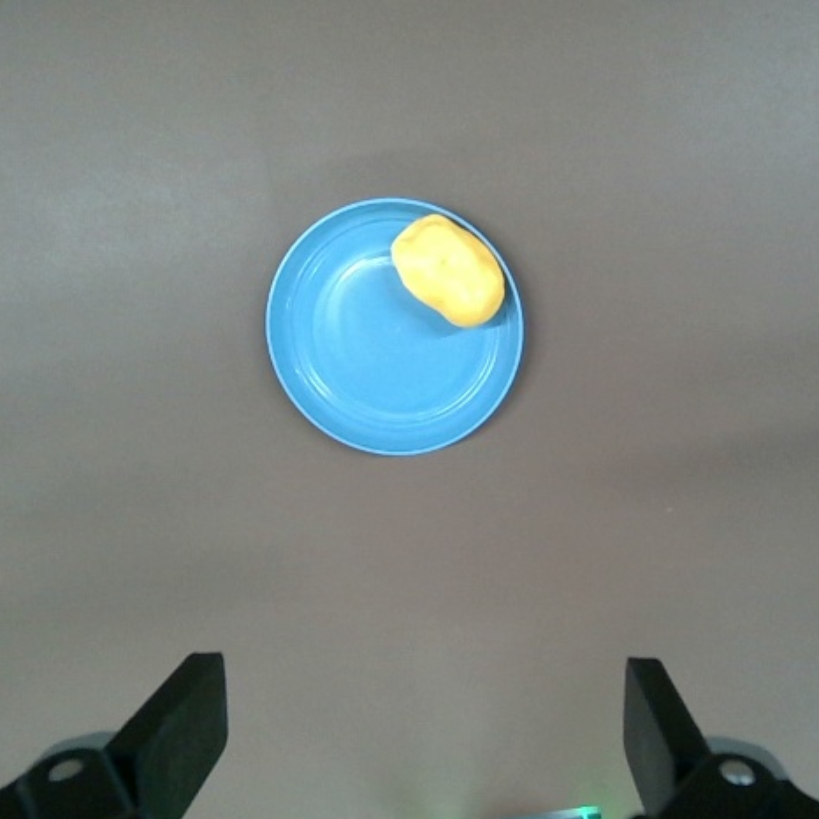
Operator: If the ratio of the length of the lumpy yellow potato at (443, 262) to the length of the light-blue plate at (373, 364) were reported as less than 1, would that be an error?
a. no b. yes
Robot: a
Operator: If someone wrote a plus sign in front of their answer for the length of the lumpy yellow potato at (443, 262) minus the length of the light-blue plate at (373, 364), did they err?
a. no b. yes
Robot: b
